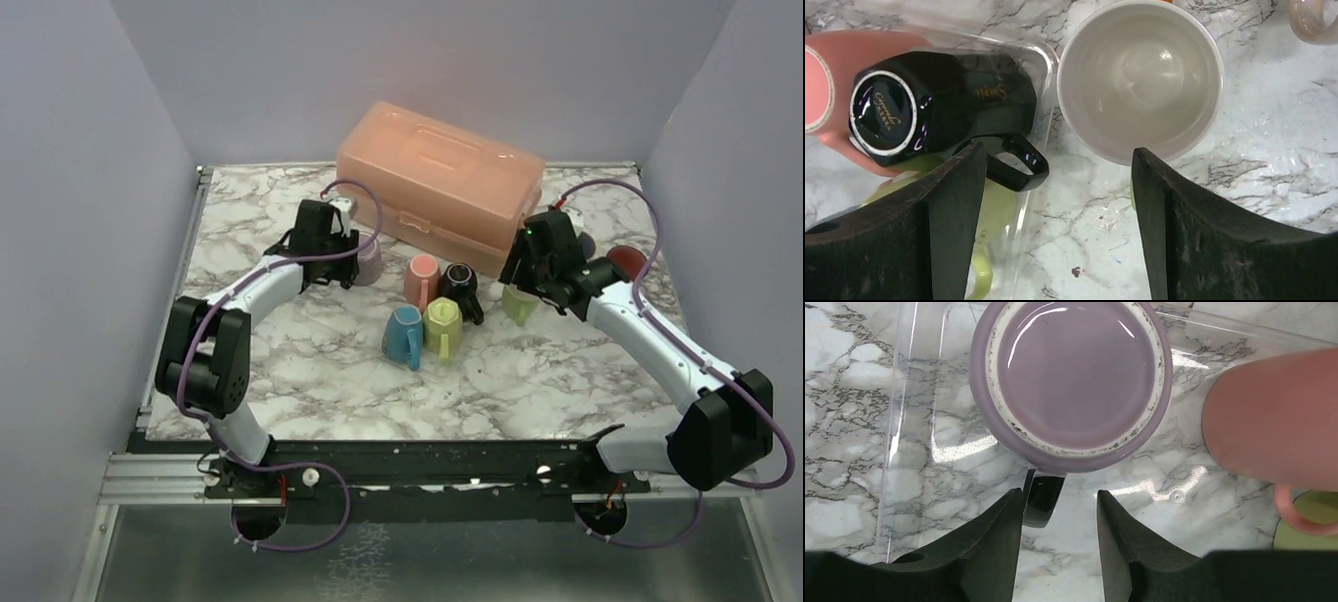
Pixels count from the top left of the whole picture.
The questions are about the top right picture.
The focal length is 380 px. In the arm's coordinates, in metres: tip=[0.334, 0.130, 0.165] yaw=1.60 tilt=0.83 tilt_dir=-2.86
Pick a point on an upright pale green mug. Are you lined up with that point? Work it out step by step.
Upright pale green mug: at (1139, 80)
Spot straight below the gripper: (1085, 139)
Gap right in the picture ≈ 0.017 m
Gap up in the picture ≈ 0.029 m
Picture right, in the arm's axes = (cos(yaw), sin(yaw)) = (cos(1.60), sin(1.60)) = (-0.029, 1.000)
Picture up, in the arm's axes = (-sin(yaw), cos(yaw)) = (-1.000, -0.029)
Move = gap right * picture right + gap up * picture up = 0.017 * (-0.029, 1.000) + 0.029 * (-1.000, -0.029) = (-0.029, 0.016) m
Goal = tip + move = (0.334, 0.130) + (-0.029, 0.016) = (0.305, 0.146) m
Length of the move = sqrt((-0.029)^2 + 0.016^2) = 0.033 m
Lined up (within 0.02 m)? 0.033 >= 0.02, so no
